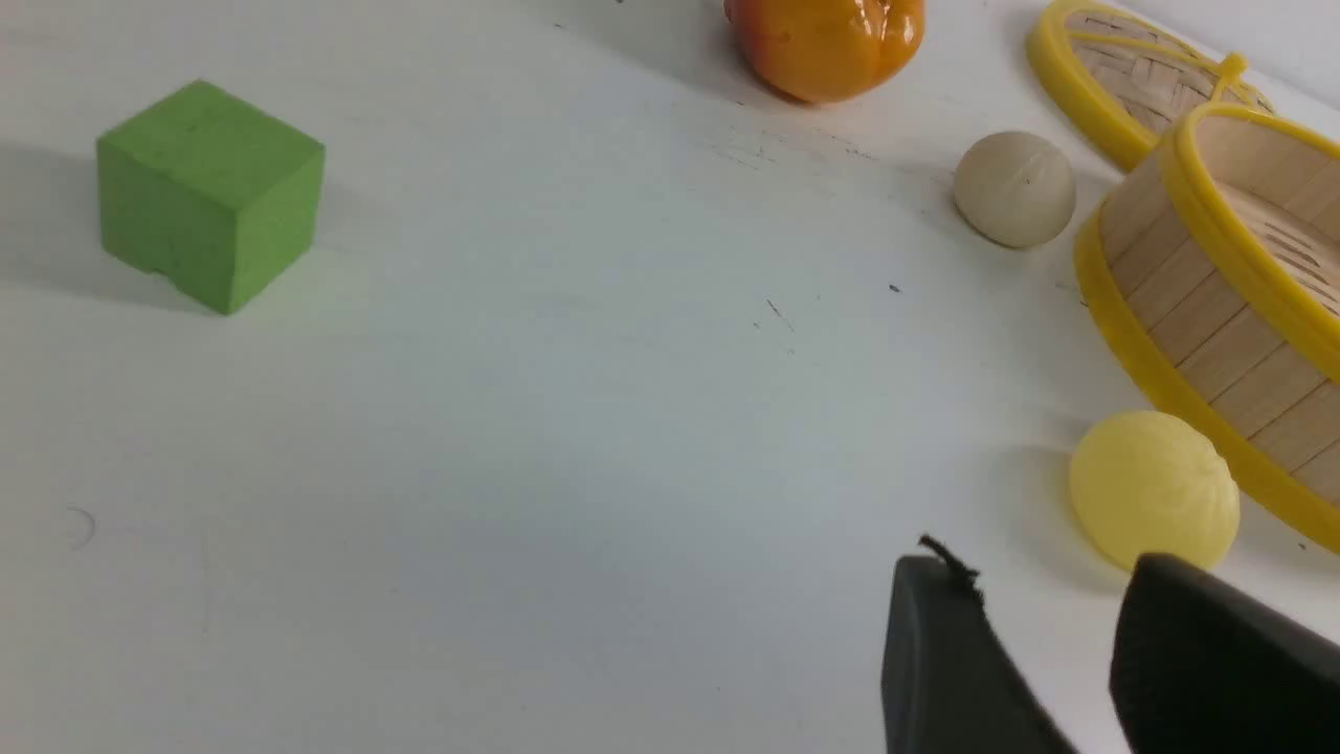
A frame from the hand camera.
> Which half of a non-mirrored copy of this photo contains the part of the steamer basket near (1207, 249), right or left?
Right.
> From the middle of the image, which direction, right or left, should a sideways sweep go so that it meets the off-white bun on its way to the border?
Right.
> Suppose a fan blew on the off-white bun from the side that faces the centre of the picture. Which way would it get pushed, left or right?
Right.
